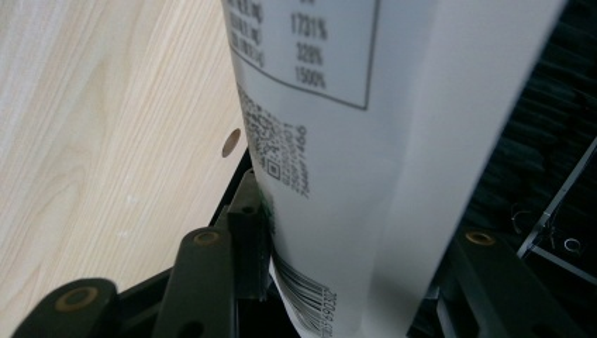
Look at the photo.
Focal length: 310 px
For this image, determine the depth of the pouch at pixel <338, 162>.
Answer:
About 2.3 in.
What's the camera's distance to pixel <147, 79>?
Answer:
About 8.9 in.
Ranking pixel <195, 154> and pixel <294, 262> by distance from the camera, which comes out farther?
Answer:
Pixel <195, 154>.
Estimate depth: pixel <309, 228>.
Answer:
About 2.8 in.
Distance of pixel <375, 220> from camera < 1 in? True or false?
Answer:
False.
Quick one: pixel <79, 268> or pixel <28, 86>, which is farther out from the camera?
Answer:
Pixel <79, 268>.
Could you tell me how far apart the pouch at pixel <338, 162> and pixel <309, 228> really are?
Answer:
About 0.8 in.
